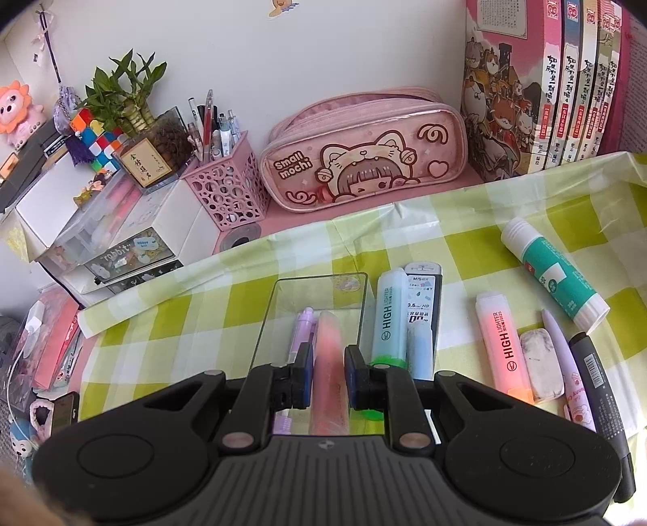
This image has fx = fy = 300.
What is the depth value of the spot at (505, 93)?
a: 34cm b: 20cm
b

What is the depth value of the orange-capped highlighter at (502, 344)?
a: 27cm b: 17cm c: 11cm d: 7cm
b

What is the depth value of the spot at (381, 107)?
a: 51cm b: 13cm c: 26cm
c

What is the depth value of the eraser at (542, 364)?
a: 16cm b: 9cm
a

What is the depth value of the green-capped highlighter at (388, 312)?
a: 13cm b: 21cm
b

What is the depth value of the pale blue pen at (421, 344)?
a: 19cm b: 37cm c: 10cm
a

